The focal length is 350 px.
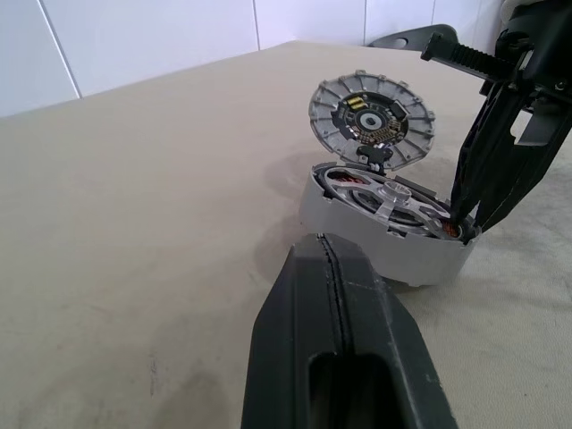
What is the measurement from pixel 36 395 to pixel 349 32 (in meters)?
1.003

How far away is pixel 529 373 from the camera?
14.1 centimetres

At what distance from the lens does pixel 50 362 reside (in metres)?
0.164

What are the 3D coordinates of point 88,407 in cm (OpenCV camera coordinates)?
(-8.2, 8.0, 14.4)

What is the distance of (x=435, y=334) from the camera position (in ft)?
0.524

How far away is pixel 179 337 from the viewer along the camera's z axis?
0.169m

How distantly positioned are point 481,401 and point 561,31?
0.505 feet

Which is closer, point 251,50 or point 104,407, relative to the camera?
point 104,407

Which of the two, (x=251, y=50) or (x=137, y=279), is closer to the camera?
(x=137, y=279)

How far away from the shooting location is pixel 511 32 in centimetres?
16.3

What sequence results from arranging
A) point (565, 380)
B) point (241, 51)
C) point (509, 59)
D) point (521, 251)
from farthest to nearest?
1. point (241, 51)
2. point (521, 251)
3. point (509, 59)
4. point (565, 380)

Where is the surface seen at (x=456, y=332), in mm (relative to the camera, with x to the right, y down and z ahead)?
(78, 54, 161)

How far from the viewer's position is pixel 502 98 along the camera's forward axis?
0.539 feet

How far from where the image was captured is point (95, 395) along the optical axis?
0.148 meters

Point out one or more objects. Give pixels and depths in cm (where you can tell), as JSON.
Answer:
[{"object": "motor housing", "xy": [357, 236]}, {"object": "hinged lid", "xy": [371, 121], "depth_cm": 21.7}]

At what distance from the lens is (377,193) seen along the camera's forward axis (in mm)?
174

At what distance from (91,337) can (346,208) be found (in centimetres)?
14.1

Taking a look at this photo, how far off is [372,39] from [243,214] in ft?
3.067
